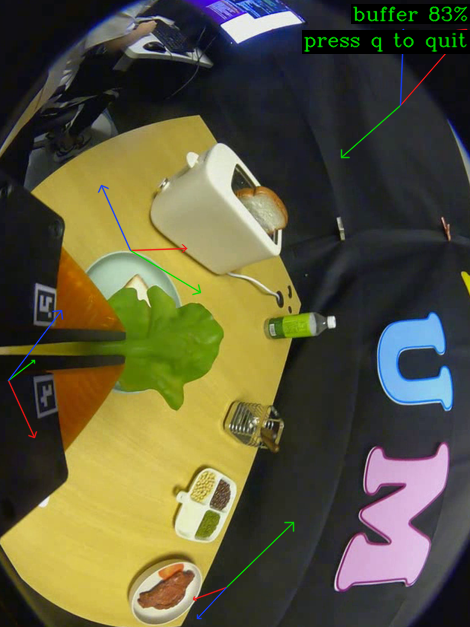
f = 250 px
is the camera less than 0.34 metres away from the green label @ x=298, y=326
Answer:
no
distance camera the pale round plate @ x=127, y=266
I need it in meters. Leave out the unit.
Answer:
0.323
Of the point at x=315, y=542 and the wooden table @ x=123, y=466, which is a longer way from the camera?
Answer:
point at x=315, y=542
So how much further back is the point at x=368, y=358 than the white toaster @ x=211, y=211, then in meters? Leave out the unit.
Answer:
0.267
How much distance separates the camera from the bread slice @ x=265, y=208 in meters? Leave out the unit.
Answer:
0.359
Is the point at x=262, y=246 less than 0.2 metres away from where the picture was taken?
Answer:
no
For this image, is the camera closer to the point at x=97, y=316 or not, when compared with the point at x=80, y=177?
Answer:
yes
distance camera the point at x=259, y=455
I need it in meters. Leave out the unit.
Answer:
0.601
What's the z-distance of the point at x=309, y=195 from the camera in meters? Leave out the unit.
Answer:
0.937
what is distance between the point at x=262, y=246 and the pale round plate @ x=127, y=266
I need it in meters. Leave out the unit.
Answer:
0.245
